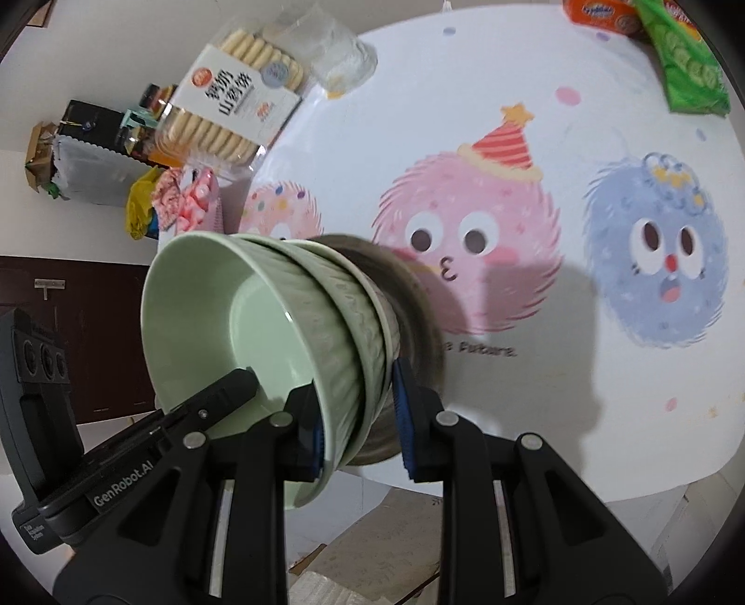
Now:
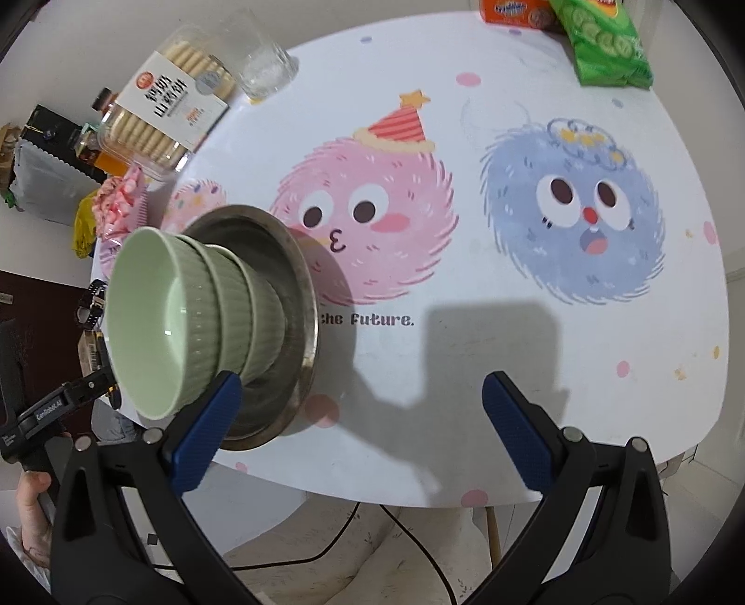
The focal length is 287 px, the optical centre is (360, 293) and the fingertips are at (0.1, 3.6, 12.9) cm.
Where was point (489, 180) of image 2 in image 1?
[591, 220]
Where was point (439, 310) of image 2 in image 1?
[539, 346]
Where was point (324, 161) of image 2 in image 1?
[429, 178]
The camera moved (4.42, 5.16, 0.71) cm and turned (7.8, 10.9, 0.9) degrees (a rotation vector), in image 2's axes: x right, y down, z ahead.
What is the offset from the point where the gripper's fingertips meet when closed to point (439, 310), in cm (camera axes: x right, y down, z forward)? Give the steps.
In image 1: (539, 346)
Lens distortion: too large to triangulate
Depth by eye ≈ 19.0 cm
Right of the camera = (x - centre x) * depth / focal length = (439 - 360) * 19.0 / 287 = 5.2 cm
Down from the camera = (y - centre y) * depth / focal length = (310 - 293) * 19.0 / 287 = 1.1 cm
Offset = (right, down, depth) - fingertips = (5.2, 1.1, 19.0) - (0.1, 3.6, 12.9) = (5.1, -2.5, 6.1) cm
Would the fingertips close on that exact spot? no
